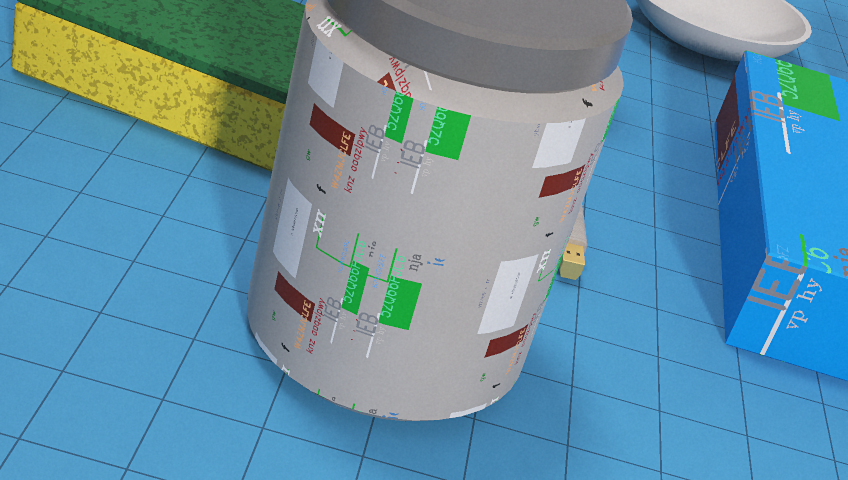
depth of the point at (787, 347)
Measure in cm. Approximately 42.6 centimeters
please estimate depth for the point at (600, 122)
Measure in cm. Approximately 31.8 centimeters
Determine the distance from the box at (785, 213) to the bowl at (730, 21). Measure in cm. Approximately 28.1 centimeters
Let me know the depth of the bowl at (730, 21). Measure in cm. Approximately 68.9 centimeters
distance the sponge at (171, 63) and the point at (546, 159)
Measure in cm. Approximately 18.6 centimeters
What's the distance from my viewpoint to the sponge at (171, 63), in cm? Approximately 44.5 centimeters
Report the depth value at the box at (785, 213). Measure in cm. Approximately 43.5 centimeters
